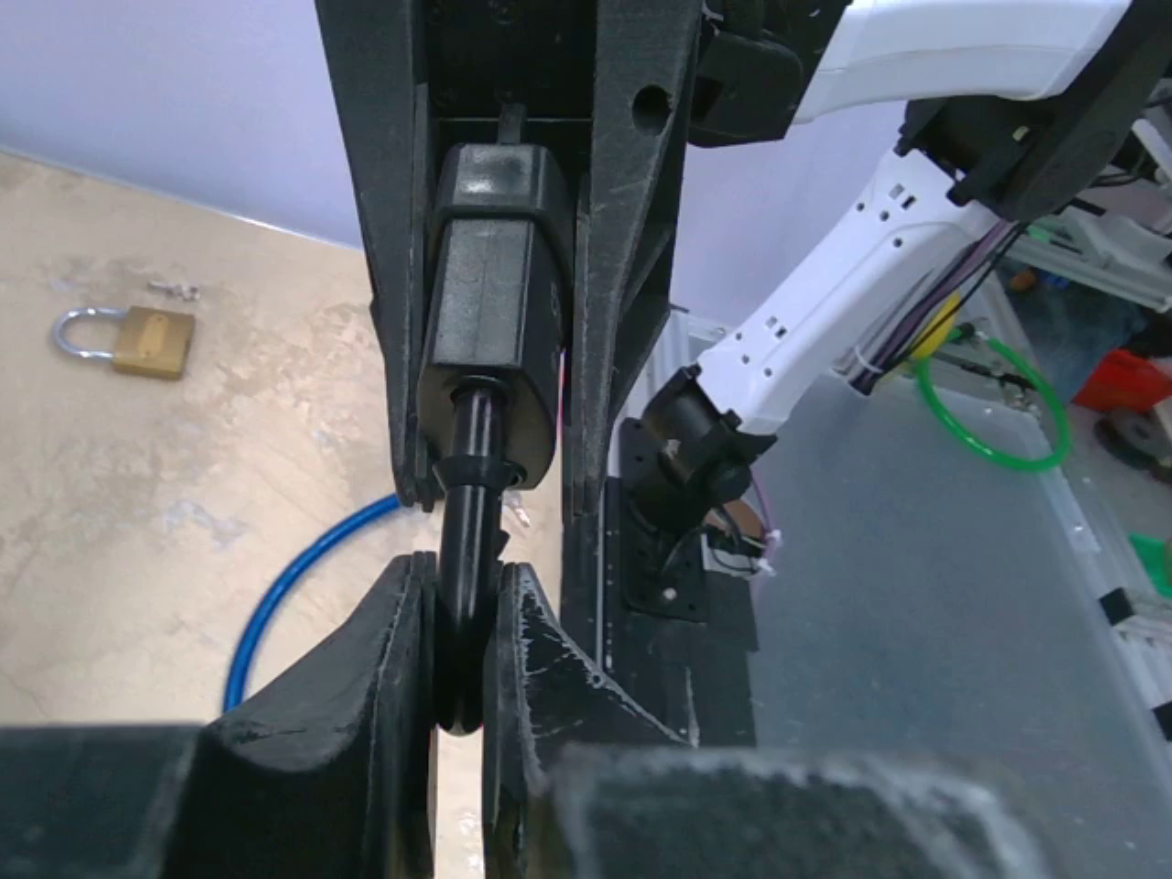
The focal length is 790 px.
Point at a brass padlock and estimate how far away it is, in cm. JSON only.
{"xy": [151, 352], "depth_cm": 61.8}
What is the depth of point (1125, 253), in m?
1.23
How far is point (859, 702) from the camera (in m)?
0.61
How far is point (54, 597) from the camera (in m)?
0.49
